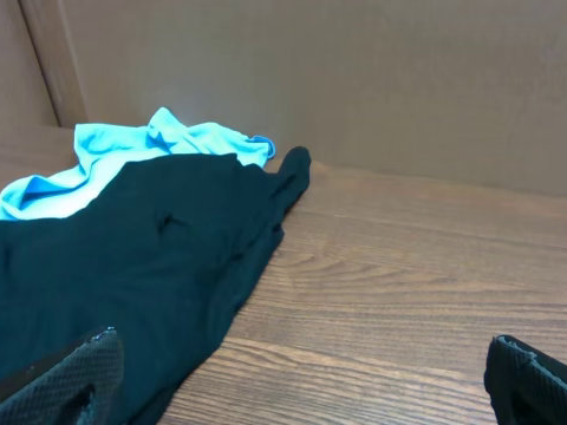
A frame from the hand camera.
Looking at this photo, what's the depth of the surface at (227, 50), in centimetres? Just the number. 55.5
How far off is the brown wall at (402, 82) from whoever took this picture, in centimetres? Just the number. 52.5
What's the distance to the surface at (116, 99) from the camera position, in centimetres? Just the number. 64.0
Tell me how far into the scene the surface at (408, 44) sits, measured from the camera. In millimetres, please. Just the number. 497
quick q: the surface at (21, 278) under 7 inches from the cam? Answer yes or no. no
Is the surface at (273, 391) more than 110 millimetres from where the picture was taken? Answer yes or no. yes
